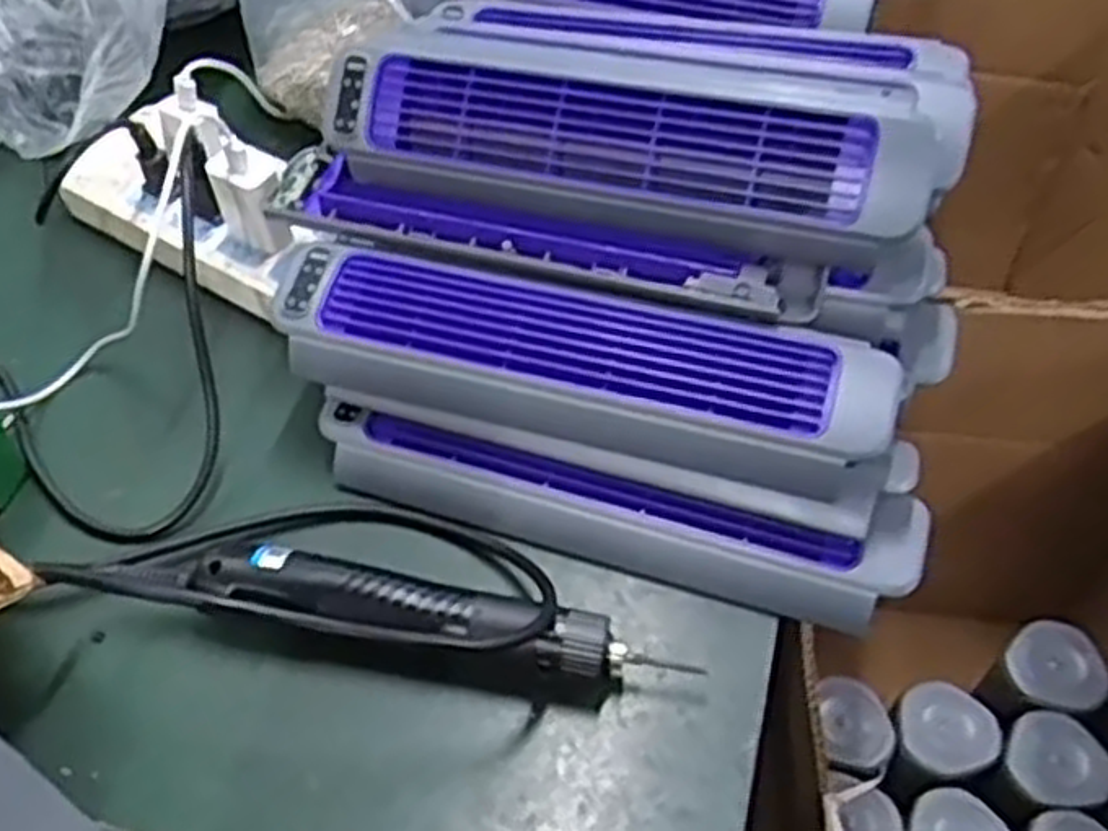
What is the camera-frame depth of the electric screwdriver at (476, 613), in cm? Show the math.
Edges: (193, 564), (704, 675)
Physical size parallel to the image plane ≈ 24.1 cm
Size in the image = sqrt((704 - 193)^2 + (675 - 564)^2) = 523 px
Focal length ≈ 1120 px
Depth = focal length * physical size / size in the image = 1120 * 24.1 / 523 = 51.6 cm
